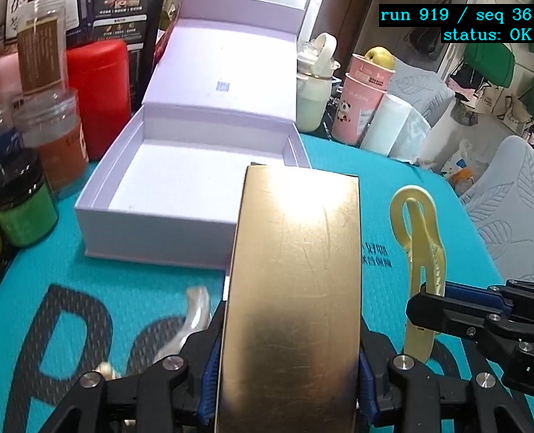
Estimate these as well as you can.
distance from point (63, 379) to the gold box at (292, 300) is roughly 19 centimeters
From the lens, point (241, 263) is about 9 centimeters away.
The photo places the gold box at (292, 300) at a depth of 9 centimeters.
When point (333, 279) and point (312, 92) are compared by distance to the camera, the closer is point (333, 279).
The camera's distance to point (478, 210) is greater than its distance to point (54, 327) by 32 centimeters.
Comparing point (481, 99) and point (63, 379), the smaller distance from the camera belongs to point (63, 379).
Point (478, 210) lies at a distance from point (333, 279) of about 59 centimeters.
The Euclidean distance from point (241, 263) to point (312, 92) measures 45 centimeters.
